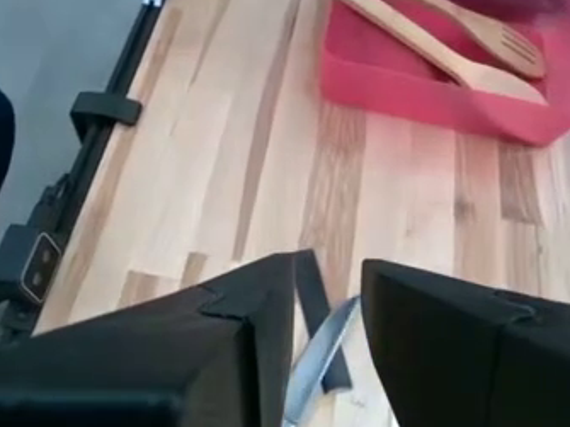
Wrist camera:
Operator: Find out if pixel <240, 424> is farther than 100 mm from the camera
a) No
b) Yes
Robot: a)
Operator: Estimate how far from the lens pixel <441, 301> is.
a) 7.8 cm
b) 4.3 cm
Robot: a)
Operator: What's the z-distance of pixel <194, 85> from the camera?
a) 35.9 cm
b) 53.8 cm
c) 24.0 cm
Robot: b)
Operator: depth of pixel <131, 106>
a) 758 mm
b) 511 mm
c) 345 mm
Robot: b)
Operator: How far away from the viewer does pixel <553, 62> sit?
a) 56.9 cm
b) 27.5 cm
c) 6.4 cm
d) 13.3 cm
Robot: a)
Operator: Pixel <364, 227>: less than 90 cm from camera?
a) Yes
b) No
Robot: a)
